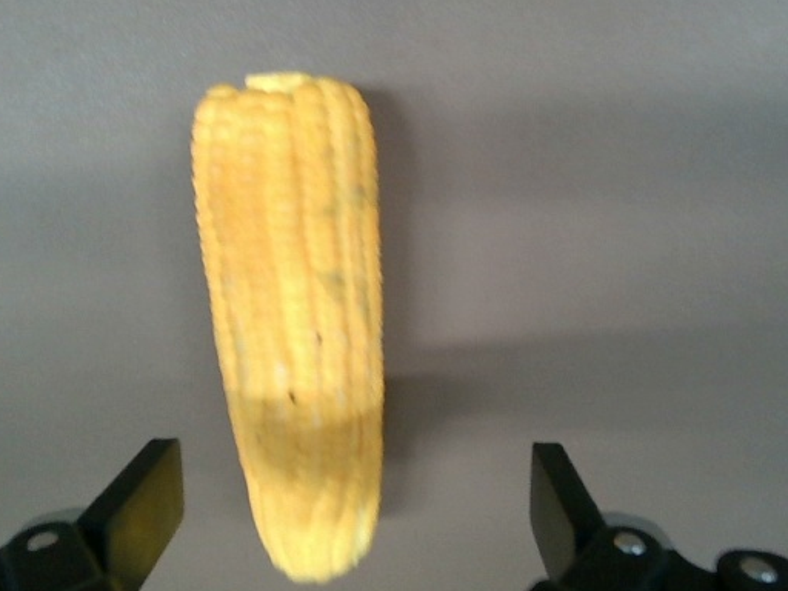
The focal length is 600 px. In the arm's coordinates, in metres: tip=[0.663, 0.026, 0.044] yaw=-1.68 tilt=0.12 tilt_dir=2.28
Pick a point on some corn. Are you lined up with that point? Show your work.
Corn: at (299, 359)
Going straight down, the gripper lands at: (365, 439)
Error right in the image ≈ -0.015 m
Error up in the image ≈ 0.029 m
Image right, in the arm's axes = (cos(yaw), sin(yaw)) = (cos(-1.68), sin(-1.68)) = (-0.109, -0.994)
Image up, in the arm's axes = (-sin(yaw), cos(yaw)) = (0.994, -0.109)
Move = error right × image right + error up × image up = -0.015 × (-0.109, -0.994) + 0.029 × (0.994, -0.109) = (0.030, 0.012) m
Goal = tip + move = (0.663, 0.026) + (0.030, 0.012) = (0.693, 0.038) m
Length of the move = √(0.030² + 0.012²) = 0.032 m
Lined up (within 0.02 m)? 0.032 ≥ 0.02, so no
